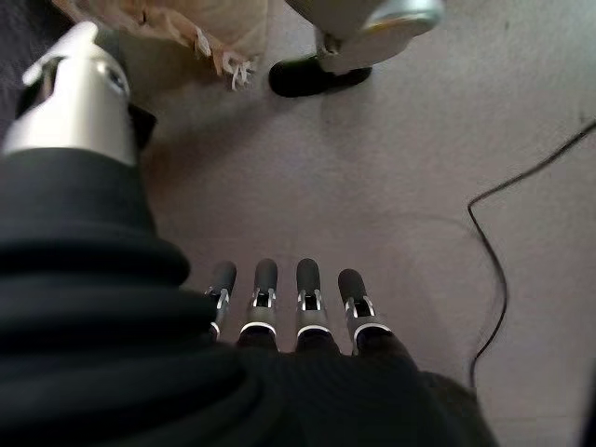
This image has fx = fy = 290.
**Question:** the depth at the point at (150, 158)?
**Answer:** Approx. 62.9 centimetres

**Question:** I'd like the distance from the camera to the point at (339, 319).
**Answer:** Approx. 65.1 centimetres

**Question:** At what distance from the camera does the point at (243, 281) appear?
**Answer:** Approx. 67.2 centimetres

